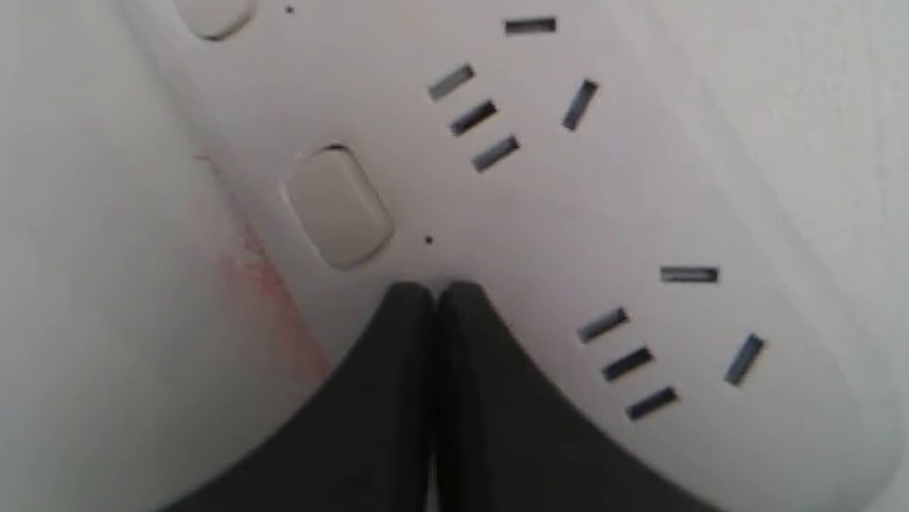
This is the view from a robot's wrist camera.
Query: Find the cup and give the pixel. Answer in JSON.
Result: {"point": null}
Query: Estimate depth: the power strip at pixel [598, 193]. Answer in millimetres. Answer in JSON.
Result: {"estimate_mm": 123}
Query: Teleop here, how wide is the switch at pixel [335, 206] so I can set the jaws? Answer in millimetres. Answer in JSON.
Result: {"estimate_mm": 13}
